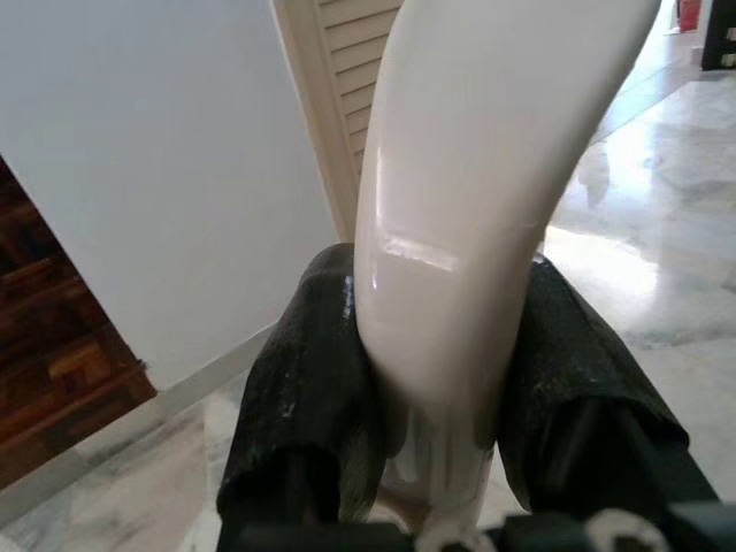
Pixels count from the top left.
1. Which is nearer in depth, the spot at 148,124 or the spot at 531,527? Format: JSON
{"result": "spot at 531,527"}
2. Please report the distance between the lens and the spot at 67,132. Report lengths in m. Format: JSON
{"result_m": 0.857}
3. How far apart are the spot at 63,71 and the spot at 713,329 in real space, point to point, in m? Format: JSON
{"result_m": 1.417}
